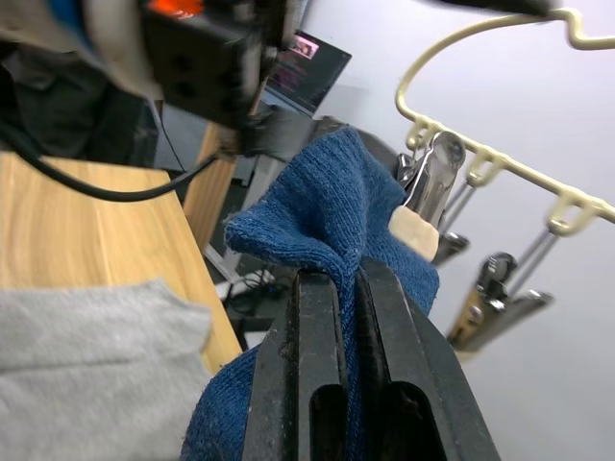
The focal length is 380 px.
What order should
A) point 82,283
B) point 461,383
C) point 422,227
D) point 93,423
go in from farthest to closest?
point 82,283
point 93,423
point 422,227
point 461,383

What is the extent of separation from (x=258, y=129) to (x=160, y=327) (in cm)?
22.6

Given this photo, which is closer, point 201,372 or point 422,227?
point 422,227

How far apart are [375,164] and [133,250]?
34.3 centimetres

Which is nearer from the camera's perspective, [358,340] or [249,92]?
[358,340]

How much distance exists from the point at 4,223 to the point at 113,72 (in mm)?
314

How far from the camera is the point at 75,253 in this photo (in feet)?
1.166

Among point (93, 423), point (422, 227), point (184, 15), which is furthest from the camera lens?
point (93, 423)

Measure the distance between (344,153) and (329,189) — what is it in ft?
0.051

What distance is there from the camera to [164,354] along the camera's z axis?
0.962 feet

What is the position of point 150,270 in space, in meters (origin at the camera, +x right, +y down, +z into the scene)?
(-0.159, 0.041, 0.376)

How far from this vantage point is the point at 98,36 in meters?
0.119

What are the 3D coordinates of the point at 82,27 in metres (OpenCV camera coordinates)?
(-0.074, -0.066, 0.121)

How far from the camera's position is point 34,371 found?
0.801 feet

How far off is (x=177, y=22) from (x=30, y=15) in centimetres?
6.3

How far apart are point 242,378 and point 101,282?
30.3 cm

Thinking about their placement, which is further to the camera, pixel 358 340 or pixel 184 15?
pixel 184 15

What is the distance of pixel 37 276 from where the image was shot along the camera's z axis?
0.316m

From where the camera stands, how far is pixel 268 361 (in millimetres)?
67

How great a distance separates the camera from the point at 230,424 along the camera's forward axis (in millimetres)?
84

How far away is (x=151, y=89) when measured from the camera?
0.430 ft

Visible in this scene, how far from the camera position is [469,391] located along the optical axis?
0.202ft

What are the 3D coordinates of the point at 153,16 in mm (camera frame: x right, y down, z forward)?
(-46, -63, 109)
